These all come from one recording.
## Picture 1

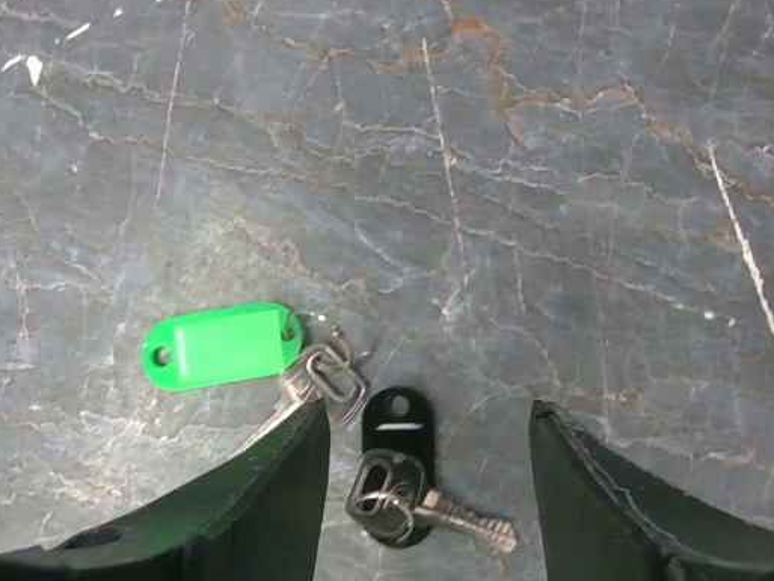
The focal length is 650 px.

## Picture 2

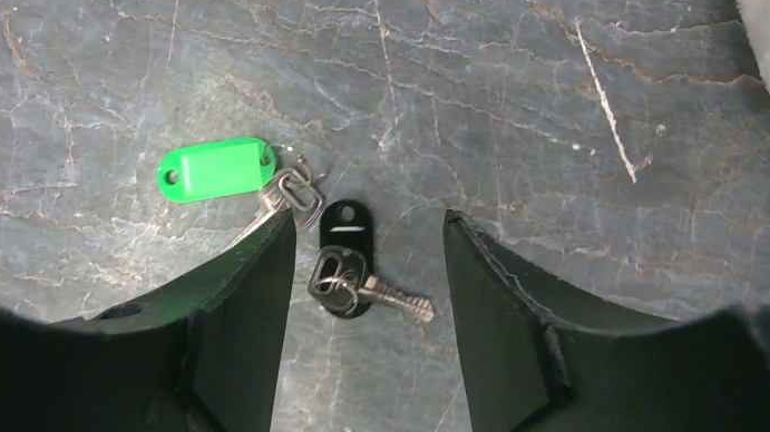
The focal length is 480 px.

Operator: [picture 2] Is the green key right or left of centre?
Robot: left
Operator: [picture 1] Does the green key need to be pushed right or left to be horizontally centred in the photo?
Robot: right
